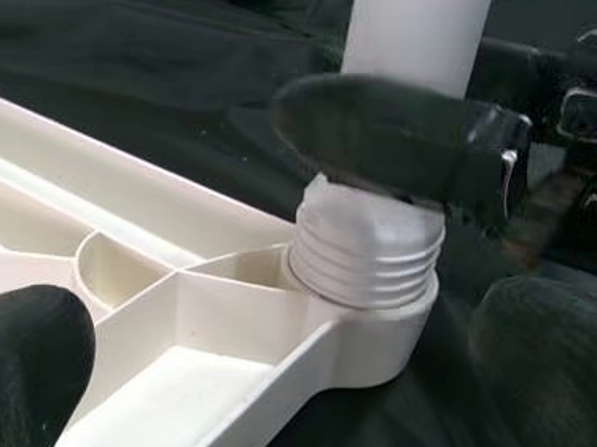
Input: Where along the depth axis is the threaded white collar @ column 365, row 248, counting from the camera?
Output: 185mm.
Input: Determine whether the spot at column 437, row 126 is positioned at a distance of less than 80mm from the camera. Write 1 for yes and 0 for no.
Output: 0
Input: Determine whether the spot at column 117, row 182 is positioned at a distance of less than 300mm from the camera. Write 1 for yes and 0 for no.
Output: 1
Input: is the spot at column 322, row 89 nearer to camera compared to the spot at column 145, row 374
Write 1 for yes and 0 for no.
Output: 1
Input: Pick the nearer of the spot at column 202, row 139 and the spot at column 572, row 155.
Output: The spot at column 572, row 155.
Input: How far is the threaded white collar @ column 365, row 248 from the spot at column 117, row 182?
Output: 115mm.
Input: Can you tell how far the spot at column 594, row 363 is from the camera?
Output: 75mm.
